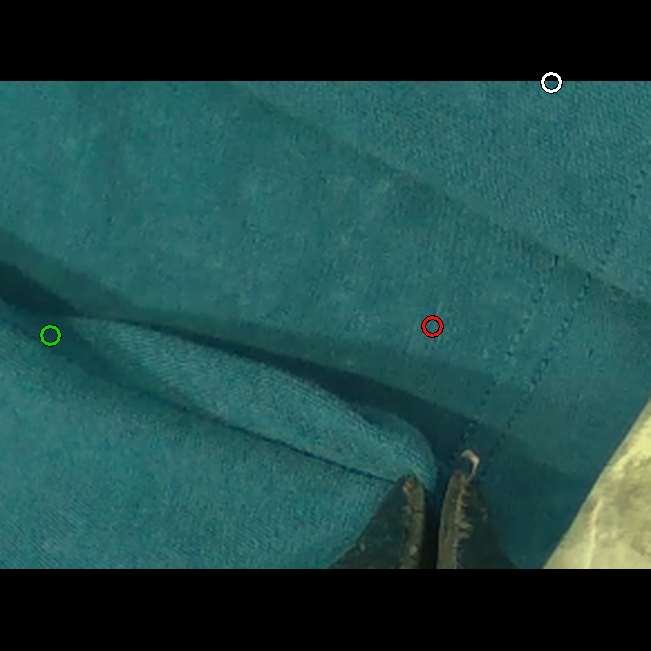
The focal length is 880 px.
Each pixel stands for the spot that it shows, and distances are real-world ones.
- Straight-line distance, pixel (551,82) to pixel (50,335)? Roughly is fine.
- 11 cm
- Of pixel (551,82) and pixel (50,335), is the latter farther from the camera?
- Yep
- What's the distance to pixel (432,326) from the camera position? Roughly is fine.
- 16 cm
